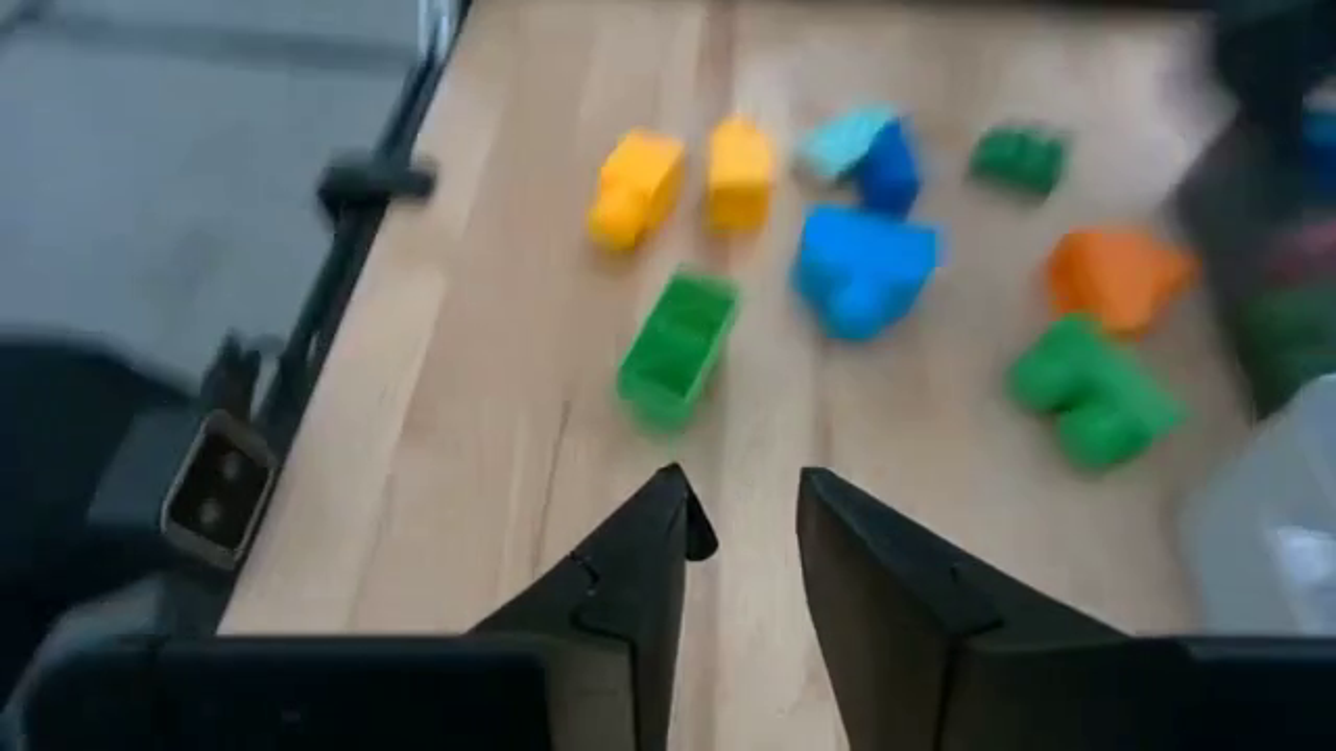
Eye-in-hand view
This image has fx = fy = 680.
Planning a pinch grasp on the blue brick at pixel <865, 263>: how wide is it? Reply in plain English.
About 6cm.
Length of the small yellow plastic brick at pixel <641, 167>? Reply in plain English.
Somewhere around 7cm.
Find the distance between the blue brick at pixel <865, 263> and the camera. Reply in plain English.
It's roughly 32cm from the lens.
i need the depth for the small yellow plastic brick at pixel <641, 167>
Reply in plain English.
I'd estimate 35cm.
